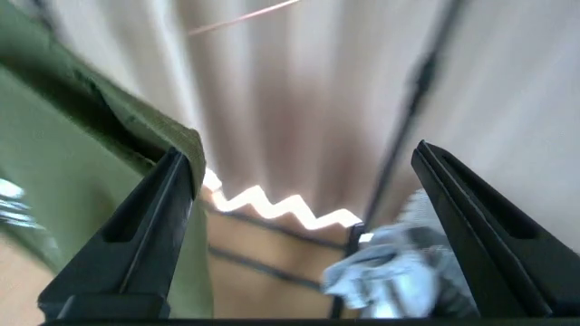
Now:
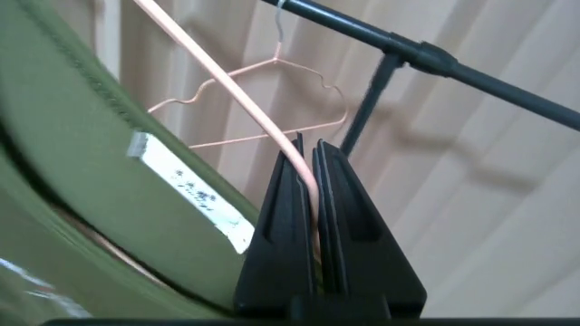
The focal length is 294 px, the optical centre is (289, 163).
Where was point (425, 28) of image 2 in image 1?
out of view
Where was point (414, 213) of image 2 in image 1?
[561, 58]
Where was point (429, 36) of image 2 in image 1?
out of view
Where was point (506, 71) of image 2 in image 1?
out of view
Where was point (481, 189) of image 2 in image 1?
out of view
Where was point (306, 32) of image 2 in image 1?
out of view
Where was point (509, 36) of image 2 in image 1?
out of view
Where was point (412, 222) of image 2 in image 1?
[557, 72]
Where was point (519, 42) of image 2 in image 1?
out of view
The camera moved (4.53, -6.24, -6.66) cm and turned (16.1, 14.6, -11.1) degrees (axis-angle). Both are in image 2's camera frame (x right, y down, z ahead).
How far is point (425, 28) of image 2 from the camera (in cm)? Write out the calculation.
Same point in image 1: out of view, so can't triangulate
Estimated depth ~ 49.3 cm
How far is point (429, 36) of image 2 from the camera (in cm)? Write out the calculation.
Same point in image 1: out of view, so can't triangulate
Estimated depth ~ 50.0 cm
